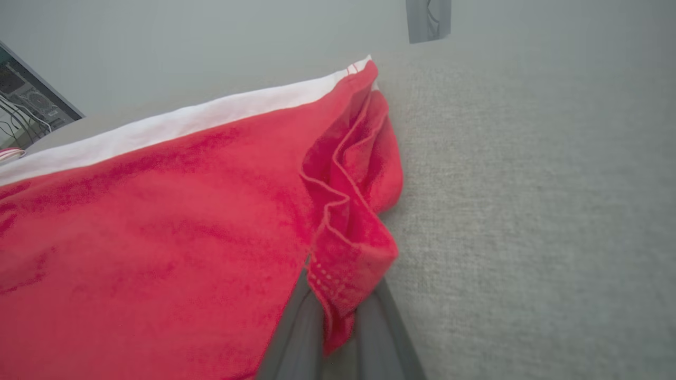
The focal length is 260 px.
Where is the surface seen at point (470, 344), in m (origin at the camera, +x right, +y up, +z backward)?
(0.038, -0.039, -0.074)

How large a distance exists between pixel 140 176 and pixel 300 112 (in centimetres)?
9.7

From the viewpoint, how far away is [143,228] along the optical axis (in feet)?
0.397

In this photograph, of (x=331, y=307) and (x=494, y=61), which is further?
(x=494, y=61)

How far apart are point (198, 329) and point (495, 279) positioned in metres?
0.099

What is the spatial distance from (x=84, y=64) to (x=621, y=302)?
3.233ft

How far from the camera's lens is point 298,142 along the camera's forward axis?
135 mm

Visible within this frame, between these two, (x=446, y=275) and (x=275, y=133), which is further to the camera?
(x=275, y=133)

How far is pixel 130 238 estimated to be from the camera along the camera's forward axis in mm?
119

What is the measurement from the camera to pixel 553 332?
70 mm

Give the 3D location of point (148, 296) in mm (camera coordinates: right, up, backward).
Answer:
(-74, -34, -100)

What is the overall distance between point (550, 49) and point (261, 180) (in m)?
0.183

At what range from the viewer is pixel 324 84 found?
0.524 feet

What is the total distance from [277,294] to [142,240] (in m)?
0.074

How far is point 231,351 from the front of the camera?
8.0 cm

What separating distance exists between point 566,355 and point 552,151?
78mm

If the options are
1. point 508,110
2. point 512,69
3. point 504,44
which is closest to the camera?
point 508,110

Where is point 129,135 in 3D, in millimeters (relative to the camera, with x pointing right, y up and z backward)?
(-135, 48, -166)

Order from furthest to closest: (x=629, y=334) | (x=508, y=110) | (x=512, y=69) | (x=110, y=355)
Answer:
(x=512, y=69)
(x=508, y=110)
(x=110, y=355)
(x=629, y=334)

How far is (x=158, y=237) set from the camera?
116 mm

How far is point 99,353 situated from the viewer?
8.9 centimetres

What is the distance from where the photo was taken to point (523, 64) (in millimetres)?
146

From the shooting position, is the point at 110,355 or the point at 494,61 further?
the point at 494,61
